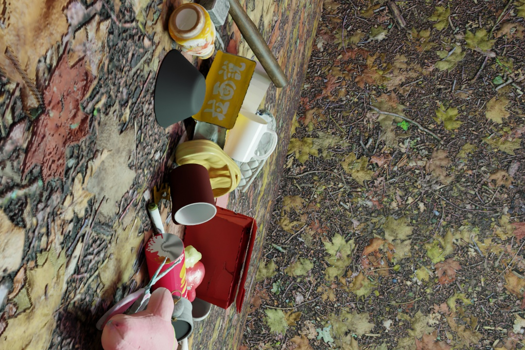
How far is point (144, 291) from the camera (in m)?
0.699
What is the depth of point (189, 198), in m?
0.752
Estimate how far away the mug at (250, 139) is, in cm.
94.6
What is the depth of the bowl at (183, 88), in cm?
70.8
